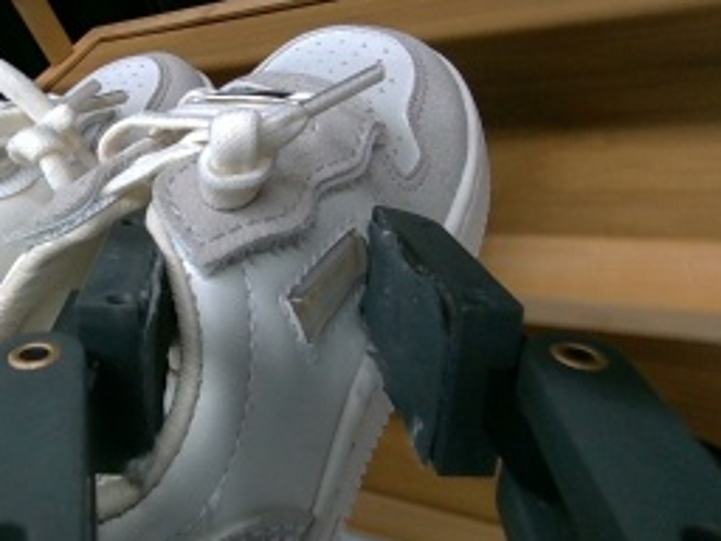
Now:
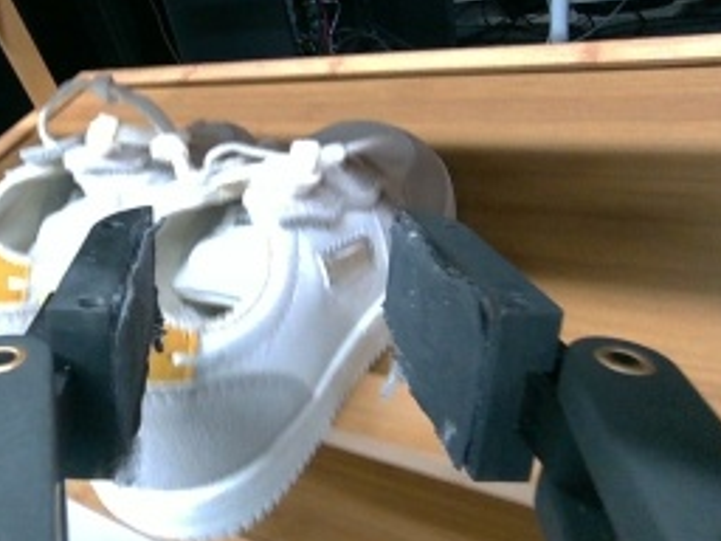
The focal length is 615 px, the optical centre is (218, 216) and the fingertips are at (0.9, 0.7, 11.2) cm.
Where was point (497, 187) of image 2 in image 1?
[562, 56]
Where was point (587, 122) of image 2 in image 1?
out of view
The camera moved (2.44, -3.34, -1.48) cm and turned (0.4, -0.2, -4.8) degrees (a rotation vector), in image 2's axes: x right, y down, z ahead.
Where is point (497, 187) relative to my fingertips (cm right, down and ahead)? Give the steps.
Match in image 1: (562, 56)
Lens distortion: small
With the camera's turn undone = (562, 56) rotated by (-0.4, 0.2, 4.8) degrees = (576, 90)
Parallax in y = 90 − 187 = -97 px
Pixels from centre = 90 − 216 = -126 px
Depth = (focal length × move down − pixels from centre × move ahead) ÷ parallax = (615 × (-3.34) − (-126) × (-1.48)) ÷ (-97) = (-2054.1 − 186.48) ÷ (-97) = -2240.58 ÷ (-97) = 23.1 cm
Right of the camera = (x − centre x) × depth ÷ focal length = (497 − 218) × 23.1 ÷ 615 = 10.5 cm
Down from the camera = (y − centre y) × depth ÷ focal length = (187 − 216) × 23.1 ÷ 615 = -1.1 cm
From the fingertips = (right, down, depth) − fingertips = (10.5, -1.1, 23.1) − (0.9, 0.7, 11.2) = (9.6, -1.8, 11.9) cm
Between the fingers? no
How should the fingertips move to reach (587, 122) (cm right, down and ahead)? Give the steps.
Match in image 1: out of view, so can't triangulate
Depth ≈ 24.5 cm
Right of the camera = (x − centre x) × depth ÷ focal length = (587 − 218) × 24.5 ÷ 615 = 14.7 cm
Down from the camera = (y − centre y) × depth ÷ focal length = (122 − 216) × 24.5 ÷ 615 = -3.7 cm
From the fingertips = (right, down, depth) − fingertips = (14.7, -3.7, 24.5) − (0.9, 0.7, 11.2) = (13.8, -4.4, 13.3) cm
Between the fingers? no
